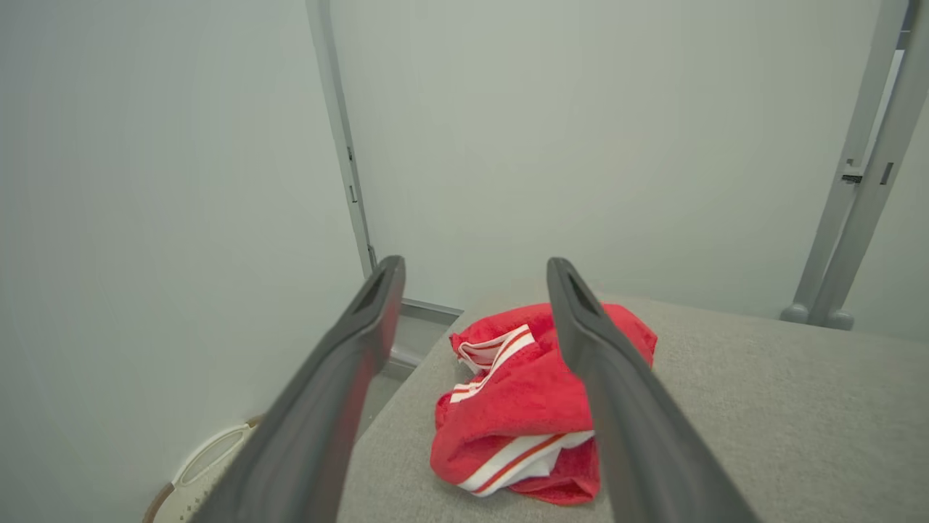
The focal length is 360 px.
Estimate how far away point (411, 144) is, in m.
0.818
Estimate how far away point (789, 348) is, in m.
0.347
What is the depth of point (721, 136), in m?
0.572
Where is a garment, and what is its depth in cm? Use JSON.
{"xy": [518, 407], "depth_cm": 22.5}
